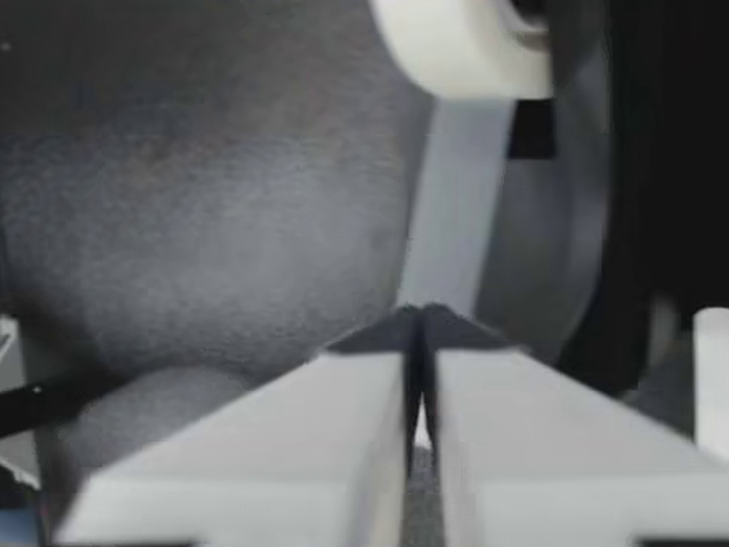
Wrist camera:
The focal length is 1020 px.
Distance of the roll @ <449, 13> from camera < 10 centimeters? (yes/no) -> no
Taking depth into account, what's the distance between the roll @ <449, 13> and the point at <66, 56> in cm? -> 23.1 centimeters
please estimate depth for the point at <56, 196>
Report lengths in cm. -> 38.4 centimeters
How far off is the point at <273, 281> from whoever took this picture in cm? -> 30.9 centimeters
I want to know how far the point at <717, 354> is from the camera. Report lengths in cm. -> 21.3 centimeters
